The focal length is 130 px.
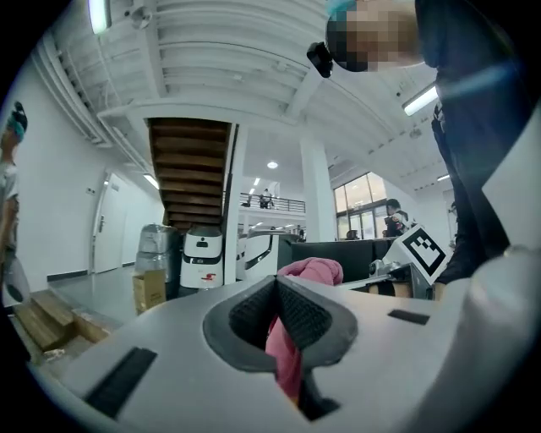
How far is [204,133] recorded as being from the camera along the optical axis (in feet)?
5.157

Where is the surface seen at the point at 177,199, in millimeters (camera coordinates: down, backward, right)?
(-265, -2170, -1897)

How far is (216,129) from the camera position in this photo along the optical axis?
1.555 metres

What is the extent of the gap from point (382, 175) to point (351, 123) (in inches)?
68.29

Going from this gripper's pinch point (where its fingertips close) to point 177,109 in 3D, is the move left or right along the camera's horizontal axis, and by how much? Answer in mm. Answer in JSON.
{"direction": "left", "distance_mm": 1161}

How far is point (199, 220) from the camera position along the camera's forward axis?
2.596 meters

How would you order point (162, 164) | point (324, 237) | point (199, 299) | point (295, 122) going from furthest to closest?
point (162, 164) > point (295, 122) > point (324, 237) > point (199, 299)

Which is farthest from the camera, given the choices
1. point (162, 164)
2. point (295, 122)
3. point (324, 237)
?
point (162, 164)

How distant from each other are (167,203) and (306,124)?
2.973m

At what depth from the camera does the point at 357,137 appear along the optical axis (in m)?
1.830

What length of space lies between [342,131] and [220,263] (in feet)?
9.182

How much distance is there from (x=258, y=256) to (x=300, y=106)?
188.9 cm

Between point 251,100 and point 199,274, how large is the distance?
7.835 ft

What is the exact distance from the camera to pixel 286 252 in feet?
5.138

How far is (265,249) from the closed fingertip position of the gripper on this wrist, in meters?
1.459

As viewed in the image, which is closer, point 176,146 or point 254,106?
point 254,106

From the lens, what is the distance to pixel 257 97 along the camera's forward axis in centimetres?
131.8

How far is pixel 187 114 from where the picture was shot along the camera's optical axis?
3.878ft

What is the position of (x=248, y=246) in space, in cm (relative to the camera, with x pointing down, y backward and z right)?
(42.5, -155.0, -31.5)

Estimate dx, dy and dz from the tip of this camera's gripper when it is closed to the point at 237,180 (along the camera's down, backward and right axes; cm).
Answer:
(-39.2, -119.0, -39.0)

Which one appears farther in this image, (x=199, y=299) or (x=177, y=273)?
(x=177, y=273)

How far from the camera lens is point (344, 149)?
185.5 centimetres

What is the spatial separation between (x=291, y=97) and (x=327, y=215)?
155.8cm

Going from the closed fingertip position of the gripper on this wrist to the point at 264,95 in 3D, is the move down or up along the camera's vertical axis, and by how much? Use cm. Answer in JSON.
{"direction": "up", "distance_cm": 154.5}

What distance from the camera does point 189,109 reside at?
1122 millimetres

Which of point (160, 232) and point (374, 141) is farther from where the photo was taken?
point (374, 141)

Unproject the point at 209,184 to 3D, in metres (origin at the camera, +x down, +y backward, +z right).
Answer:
(-0.529, -2.253, -1.218)
